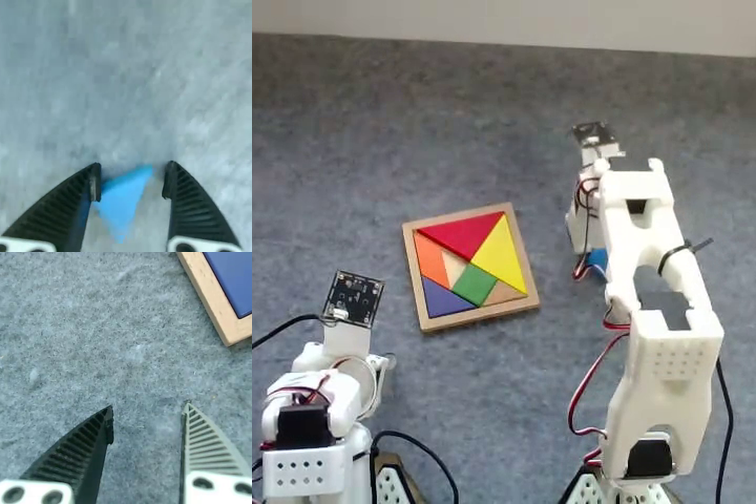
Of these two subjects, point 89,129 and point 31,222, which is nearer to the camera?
point 31,222

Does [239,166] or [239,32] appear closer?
[239,32]

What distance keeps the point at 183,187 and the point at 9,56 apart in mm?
93

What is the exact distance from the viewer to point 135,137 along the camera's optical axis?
0.116m

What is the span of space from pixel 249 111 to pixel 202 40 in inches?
1.59

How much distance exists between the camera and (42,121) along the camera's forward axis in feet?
0.367

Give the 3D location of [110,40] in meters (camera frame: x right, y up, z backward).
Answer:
(-0.006, 0.036, -0.099)

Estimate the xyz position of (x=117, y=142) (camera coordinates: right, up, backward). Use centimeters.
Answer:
(-0.4, -0.8, -11.7)

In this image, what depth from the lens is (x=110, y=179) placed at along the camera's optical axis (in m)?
0.125

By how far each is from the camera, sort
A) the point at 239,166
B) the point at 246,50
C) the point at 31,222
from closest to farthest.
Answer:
the point at 31,222 → the point at 246,50 → the point at 239,166

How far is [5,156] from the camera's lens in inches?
4.65

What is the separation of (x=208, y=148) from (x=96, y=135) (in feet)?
0.182

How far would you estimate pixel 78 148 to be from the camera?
0.118m

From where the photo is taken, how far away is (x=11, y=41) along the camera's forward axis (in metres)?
0.098

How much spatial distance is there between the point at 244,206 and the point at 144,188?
56mm

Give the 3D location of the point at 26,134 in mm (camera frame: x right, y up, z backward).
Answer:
(-49, -4, -114)

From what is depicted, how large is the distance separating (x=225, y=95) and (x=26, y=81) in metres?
0.090

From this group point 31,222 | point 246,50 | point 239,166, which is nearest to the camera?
point 31,222

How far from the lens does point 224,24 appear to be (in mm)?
99

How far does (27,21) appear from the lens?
95 millimetres

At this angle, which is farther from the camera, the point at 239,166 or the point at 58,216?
the point at 239,166

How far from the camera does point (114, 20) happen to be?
97 mm

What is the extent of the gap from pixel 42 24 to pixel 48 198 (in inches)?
2.78
